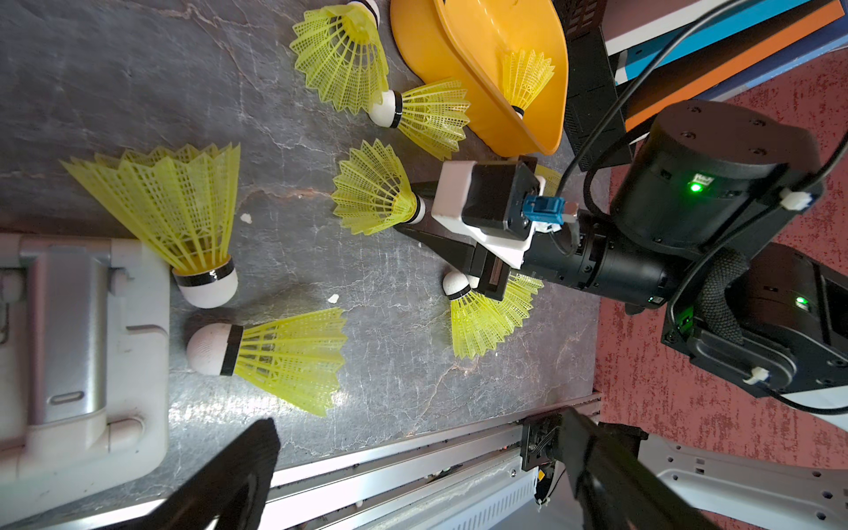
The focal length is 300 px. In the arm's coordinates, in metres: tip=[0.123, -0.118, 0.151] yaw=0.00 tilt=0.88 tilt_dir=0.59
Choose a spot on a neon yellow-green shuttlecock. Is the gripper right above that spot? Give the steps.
Neon yellow-green shuttlecock: at (337, 47)
Going straight down, the gripper lands at: (296, 358)
Offset right in the image ≈ 0.049 m
Offset up in the image ≈ 0.198 m
Image right, in the arm's axes = (cos(yaw), sin(yaw)) = (cos(0.00), sin(0.00)) = (1.000, 0.000)
Image up, in the arm's axes = (-sin(yaw), cos(yaw)) = (0.000, 1.000)
Move = offset right × image right + offset up × image up = 0.049 × (1.000, 0.000) + 0.198 × (0.000, 1.000) = (0.049, 0.198) m
Target = tip + move = (0.123, -0.118) + (0.049, 0.198) = (0.172, 0.080) m
Distance to move = √(0.049² + 0.198²) = 0.204 m
Lined up (within 0.02 m)? 0.204 ≥ 0.02, so no
